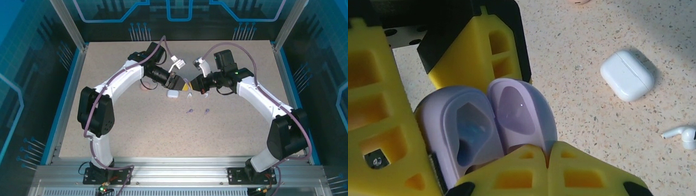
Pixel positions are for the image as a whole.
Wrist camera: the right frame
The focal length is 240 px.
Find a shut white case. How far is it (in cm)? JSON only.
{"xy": [627, 75], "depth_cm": 26.9}
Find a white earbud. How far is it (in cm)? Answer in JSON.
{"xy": [684, 135], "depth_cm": 23.1}
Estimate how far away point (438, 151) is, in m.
0.078
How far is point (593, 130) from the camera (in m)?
0.283
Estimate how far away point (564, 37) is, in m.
0.352
